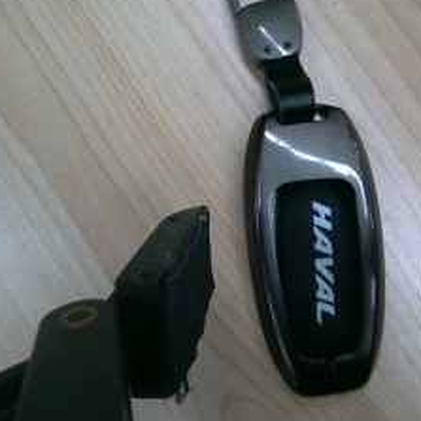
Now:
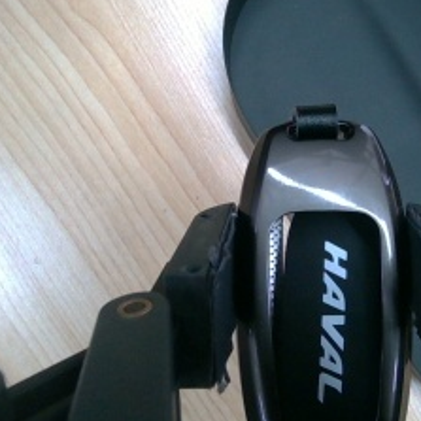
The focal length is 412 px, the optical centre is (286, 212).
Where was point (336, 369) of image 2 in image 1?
moved
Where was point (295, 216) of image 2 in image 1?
moved
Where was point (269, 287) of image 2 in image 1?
moved
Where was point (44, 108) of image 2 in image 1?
out of view
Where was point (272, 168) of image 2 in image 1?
moved
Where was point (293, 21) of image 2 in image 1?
out of view
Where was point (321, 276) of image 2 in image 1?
moved
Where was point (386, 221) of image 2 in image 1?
moved
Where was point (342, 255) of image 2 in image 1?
moved
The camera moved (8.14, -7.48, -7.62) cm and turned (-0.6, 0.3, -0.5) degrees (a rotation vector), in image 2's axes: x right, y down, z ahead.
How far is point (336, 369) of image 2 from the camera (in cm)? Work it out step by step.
Match in image 1: it moved, so can't triangulate
Estimated depth ≈ 8.0 cm
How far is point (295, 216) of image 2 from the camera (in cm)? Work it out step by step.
Match in image 1: it moved, so can't triangulate
Estimated depth ≈ 8.3 cm
